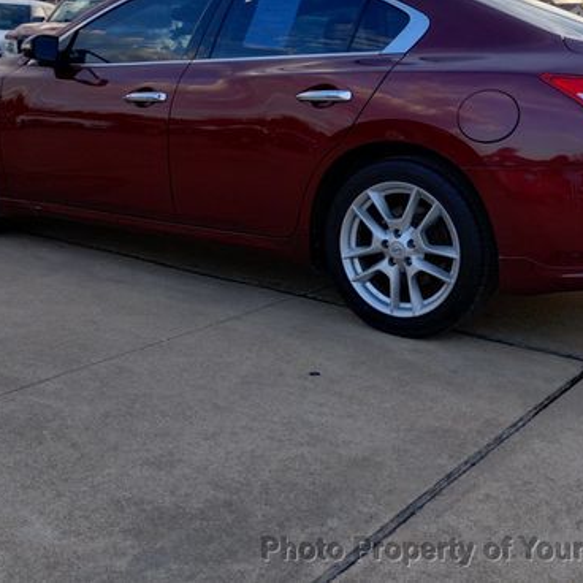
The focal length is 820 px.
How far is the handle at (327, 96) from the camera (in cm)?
304.3
